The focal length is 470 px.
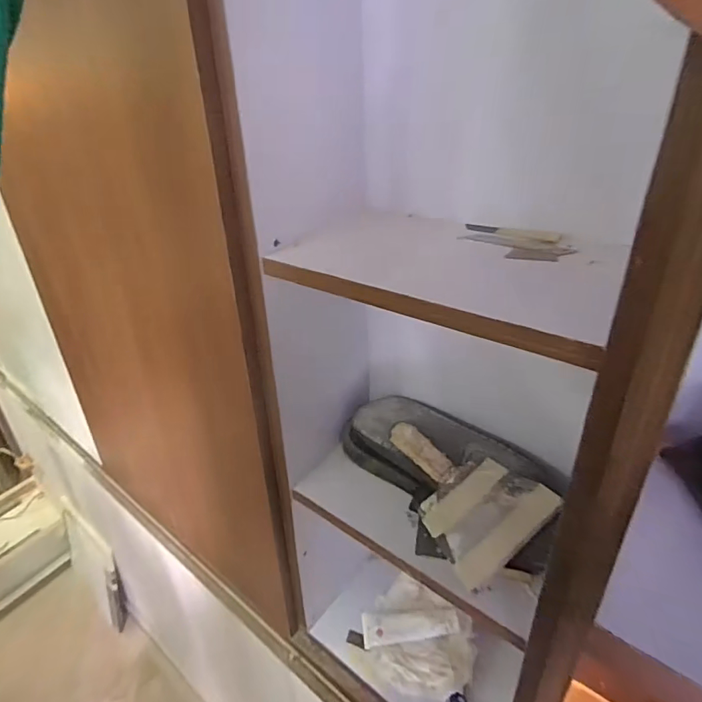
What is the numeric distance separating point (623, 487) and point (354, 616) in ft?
2.357

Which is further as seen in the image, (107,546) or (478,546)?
(107,546)

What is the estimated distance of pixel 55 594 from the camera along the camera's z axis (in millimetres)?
1720

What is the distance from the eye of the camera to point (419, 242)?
0.532 metres

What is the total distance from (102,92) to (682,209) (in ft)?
1.893

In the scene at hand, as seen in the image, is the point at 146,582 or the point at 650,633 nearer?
the point at 650,633

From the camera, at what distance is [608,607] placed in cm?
56.5

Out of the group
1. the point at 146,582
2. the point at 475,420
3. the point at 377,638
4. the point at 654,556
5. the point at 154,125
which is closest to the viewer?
the point at 154,125

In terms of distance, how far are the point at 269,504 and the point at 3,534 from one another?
178.9 centimetres

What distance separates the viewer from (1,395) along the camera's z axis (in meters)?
1.669

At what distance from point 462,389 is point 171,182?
46.2 centimetres

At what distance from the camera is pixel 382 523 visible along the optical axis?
906 mm

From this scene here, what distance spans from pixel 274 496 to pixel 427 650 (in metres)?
0.402

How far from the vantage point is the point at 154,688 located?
1.494 metres

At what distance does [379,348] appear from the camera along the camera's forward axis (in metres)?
0.736

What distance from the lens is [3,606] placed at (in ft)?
5.248

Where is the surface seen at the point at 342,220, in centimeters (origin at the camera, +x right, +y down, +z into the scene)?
(-1.2, -15.7, 55.1)

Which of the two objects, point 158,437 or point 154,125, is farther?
point 158,437

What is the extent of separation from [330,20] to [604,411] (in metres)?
0.433

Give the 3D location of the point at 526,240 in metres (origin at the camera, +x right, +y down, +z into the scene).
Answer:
(0.175, -0.115, 0.494)

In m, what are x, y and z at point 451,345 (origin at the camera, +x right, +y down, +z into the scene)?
(0.135, -0.011, 0.672)

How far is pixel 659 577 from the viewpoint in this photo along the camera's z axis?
0.516m

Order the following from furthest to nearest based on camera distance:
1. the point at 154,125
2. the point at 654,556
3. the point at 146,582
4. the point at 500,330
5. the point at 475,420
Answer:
the point at 146,582
the point at 475,420
the point at 654,556
the point at 154,125
the point at 500,330
